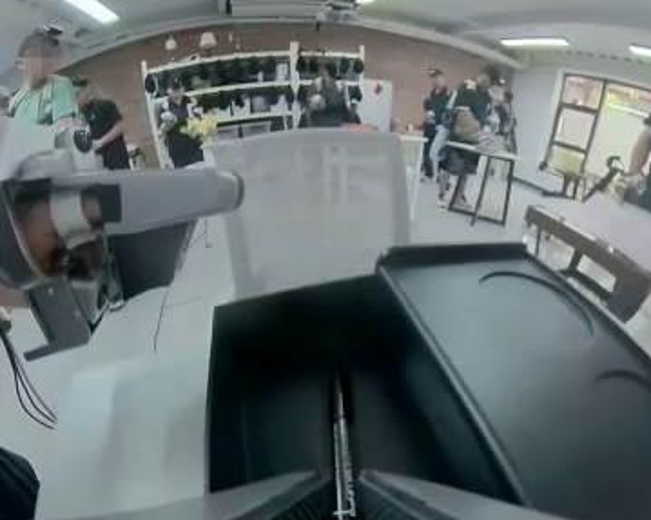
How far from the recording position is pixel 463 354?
4.63 inches

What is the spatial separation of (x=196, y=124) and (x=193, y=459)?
2.076 m

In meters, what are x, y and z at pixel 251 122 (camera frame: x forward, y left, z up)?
(3.815, 1.042, 1.960)

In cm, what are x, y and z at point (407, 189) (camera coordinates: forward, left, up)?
(70.7, -20.8, 19.0)

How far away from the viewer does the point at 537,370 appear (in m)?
0.104

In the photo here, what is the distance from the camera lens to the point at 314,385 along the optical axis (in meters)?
0.187

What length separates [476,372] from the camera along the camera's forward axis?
0.351 ft

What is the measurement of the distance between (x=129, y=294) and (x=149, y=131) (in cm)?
430.4

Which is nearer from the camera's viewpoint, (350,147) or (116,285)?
(116,285)

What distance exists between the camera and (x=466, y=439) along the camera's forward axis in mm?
92

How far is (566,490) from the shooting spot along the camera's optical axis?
5.3 centimetres

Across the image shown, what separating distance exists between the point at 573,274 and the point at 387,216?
1.360 m

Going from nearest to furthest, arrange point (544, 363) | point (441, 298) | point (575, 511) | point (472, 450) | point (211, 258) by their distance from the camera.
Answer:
1. point (575, 511)
2. point (472, 450)
3. point (544, 363)
4. point (441, 298)
5. point (211, 258)

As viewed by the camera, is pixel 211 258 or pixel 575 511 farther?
pixel 211 258

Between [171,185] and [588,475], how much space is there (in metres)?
0.240

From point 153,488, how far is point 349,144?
2.398ft

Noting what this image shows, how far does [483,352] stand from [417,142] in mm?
2607

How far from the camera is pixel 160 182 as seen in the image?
143mm

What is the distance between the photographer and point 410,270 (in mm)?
184

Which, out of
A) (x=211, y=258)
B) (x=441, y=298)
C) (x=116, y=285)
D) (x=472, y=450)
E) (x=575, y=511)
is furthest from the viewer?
(x=211, y=258)

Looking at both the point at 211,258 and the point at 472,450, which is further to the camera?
the point at 211,258

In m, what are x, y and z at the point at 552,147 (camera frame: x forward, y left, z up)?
(4.403, -4.301, 2.503)

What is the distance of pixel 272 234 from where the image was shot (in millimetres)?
668
